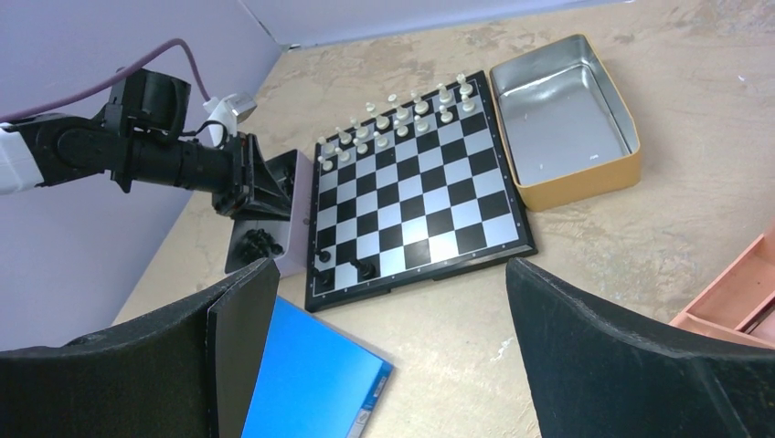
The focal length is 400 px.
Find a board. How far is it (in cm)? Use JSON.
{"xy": [418, 209], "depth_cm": 47.7}
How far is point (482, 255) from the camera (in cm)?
41.0
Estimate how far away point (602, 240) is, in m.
0.38
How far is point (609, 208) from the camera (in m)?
0.39
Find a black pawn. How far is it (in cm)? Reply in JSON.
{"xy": [366, 269], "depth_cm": 46.6}
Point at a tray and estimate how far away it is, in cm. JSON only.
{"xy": [566, 123], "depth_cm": 45.3}
